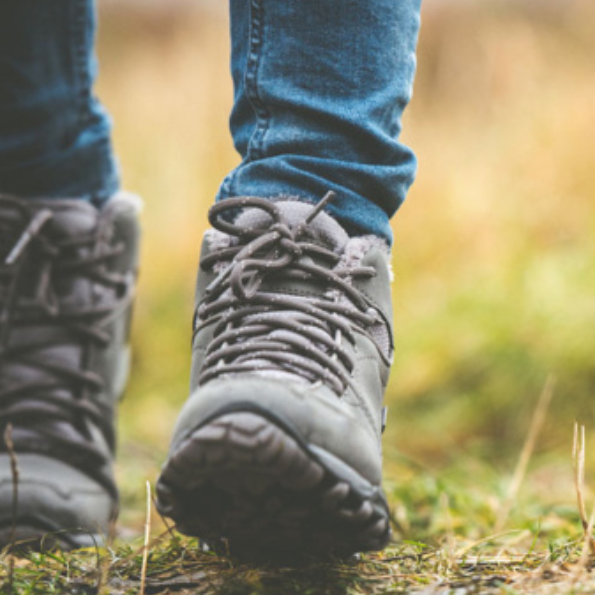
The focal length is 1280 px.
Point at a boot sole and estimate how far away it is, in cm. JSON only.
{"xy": [269, 493], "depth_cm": 54.7}
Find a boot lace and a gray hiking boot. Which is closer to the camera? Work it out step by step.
Boot lace: at (48, 308), depth ≈ 75.3 cm
Gray hiking boot: at (285, 387), depth ≈ 55.7 cm
Comparison: 55.7 < 75.3
Closer to the camera: gray hiking boot
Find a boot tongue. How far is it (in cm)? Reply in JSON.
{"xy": [295, 221], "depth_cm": 61.3}
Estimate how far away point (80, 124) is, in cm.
79.1
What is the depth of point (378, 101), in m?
0.63
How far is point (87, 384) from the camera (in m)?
0.77
